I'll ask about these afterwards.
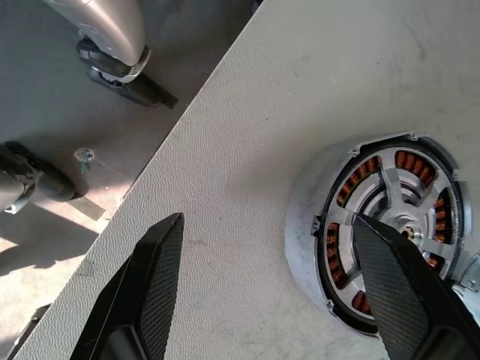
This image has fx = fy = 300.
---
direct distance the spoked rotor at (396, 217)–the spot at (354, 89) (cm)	6
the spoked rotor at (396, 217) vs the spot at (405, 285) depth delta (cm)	6
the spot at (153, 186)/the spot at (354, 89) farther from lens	spot at (354, 89)
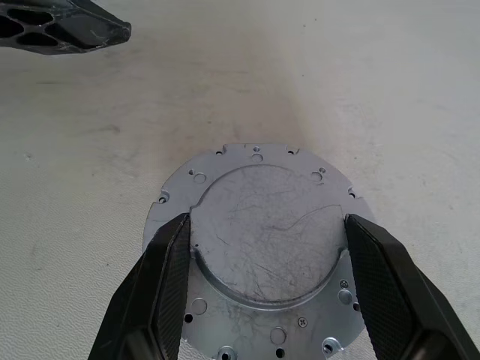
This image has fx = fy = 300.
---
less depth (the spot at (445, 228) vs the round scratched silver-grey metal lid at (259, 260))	round scratched silver-grey metal lid at (259, 260)
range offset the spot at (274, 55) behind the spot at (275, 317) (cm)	13
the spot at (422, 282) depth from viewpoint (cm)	7
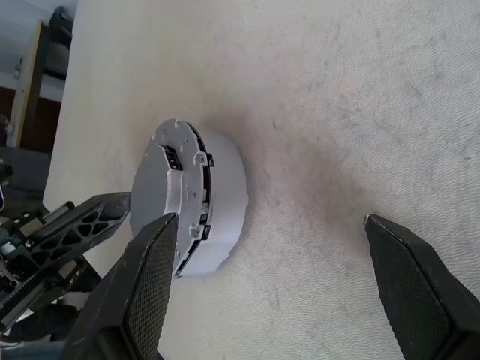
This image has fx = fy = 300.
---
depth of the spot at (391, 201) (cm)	10
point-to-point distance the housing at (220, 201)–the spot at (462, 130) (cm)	9
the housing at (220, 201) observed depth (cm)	13
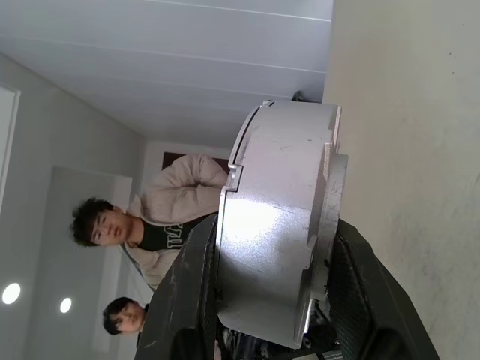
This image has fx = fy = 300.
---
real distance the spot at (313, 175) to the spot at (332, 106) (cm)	3
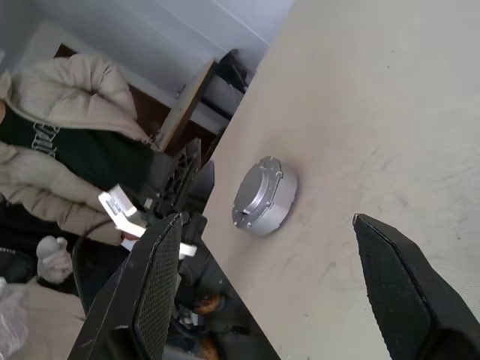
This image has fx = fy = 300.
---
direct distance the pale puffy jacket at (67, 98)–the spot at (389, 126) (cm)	111
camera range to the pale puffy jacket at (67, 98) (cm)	104
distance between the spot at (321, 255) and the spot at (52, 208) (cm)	115
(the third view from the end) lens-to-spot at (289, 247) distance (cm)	13
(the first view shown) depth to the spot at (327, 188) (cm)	12
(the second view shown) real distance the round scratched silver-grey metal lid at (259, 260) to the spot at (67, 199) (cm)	10
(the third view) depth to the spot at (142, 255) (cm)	8
